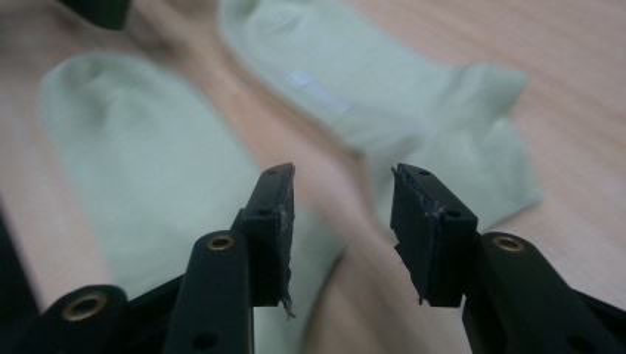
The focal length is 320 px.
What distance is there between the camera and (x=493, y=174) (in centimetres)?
14.7

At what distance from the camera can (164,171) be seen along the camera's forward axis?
0.158 meters

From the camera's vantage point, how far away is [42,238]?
150 millimetres

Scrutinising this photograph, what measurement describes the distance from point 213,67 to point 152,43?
0.048 m

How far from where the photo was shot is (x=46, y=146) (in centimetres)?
17.2

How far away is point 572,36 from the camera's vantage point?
179mm

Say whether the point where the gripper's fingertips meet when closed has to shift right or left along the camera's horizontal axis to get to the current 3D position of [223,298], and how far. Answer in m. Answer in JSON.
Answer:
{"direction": "left", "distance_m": 0.023}

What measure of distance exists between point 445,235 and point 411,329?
0.224ft

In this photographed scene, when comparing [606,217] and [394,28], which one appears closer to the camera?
[606,217]

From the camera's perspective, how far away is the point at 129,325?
0.180ft

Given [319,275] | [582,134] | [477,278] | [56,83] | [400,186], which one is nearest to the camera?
[477,278]

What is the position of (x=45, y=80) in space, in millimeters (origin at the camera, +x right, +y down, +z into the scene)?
(-151, -55, 180)

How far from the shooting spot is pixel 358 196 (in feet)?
0.483

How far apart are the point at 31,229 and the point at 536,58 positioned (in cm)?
27.3

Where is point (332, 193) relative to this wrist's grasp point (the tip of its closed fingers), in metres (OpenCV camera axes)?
(0.001, 0.001, 0.036)

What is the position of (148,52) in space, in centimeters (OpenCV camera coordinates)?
(-10.2, -7.7, 19.8)

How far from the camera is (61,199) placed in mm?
158

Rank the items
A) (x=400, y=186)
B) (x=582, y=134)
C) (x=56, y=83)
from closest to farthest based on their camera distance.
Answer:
(x=400, y=186) < (x=582, y=134) < (x=56, y=83)

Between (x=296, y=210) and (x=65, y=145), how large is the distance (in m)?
0.132

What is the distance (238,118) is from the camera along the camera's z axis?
0.171m

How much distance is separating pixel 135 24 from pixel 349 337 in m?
0.226

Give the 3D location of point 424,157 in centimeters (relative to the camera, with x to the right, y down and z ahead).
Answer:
(5.4, -0.9, 15.4)

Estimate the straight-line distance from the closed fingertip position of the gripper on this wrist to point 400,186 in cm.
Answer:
2.5

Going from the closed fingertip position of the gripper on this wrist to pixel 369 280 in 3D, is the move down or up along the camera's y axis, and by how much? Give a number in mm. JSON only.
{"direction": "down", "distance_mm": 36}

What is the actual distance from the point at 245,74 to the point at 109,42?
0.097 meters

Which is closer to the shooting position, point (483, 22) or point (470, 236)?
point (470, 236)
